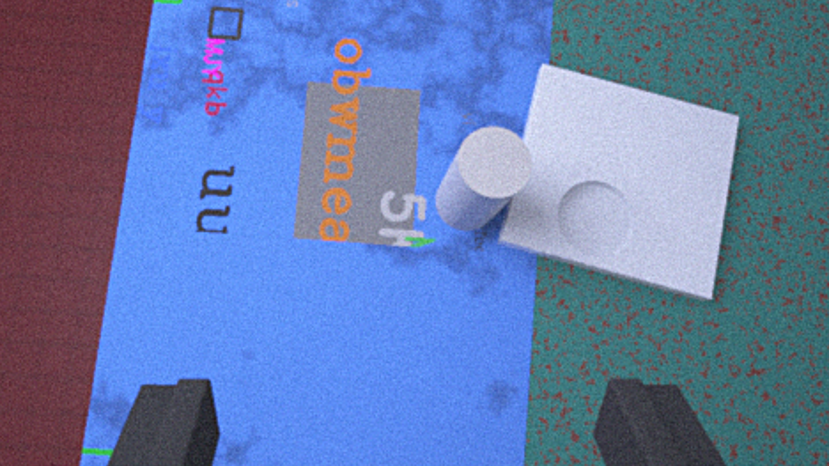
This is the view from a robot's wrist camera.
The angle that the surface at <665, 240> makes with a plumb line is 90 deg.
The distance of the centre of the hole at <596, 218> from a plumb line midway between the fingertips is 144 mm.
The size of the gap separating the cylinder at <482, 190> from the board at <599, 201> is 6 mm.
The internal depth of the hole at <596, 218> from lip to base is 6 mm.
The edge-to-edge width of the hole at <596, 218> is 41 mm.
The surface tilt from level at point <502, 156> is 0 deg.
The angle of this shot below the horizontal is 76 deg.
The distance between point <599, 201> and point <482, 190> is 101 mm.
